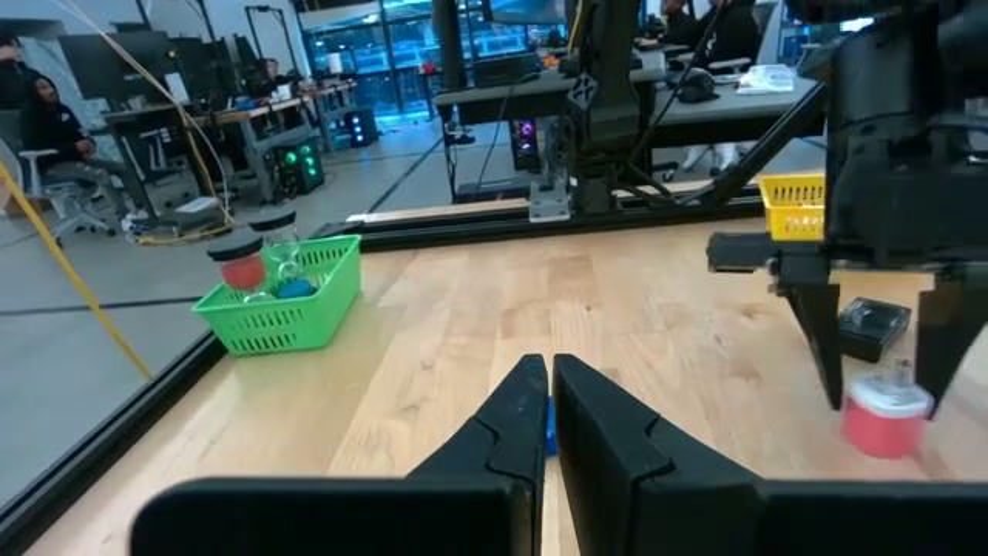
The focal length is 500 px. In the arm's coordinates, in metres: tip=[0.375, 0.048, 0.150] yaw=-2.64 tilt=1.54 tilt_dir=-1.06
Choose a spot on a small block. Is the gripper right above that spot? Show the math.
Small block: at (888, 417)
Spot straight below the gripper: below the picture
Offset right in the picture: about 0.172 m
Offset up in the picture: about 0.114 m
Picture right, in the arm's axes = (cos(yaw), sin(yaw)) = (cos(-2.64), sin(-2.64)) = (-0.877, -0.481)
Picture up, in the arm's axes = (-sin(yaw), cos(yaw)) = (0.481, -0.877)
Move = offset right * picture right + offset up * picture up = 0.172 * (-0.877, -0.481) + 0.114 * (0.481, -0.877) = (-0.096, -0.183) m
New position = tip + move = (0.375, 0.048) + (-0.096, -0.183) = (0.279, -0.135) m
Distance to move = sqrt((-0.096)^2 + (-0.183)^2) = 0.207 m
Lined up (within 0.02 m)? 0.207 >= 0.02, so no
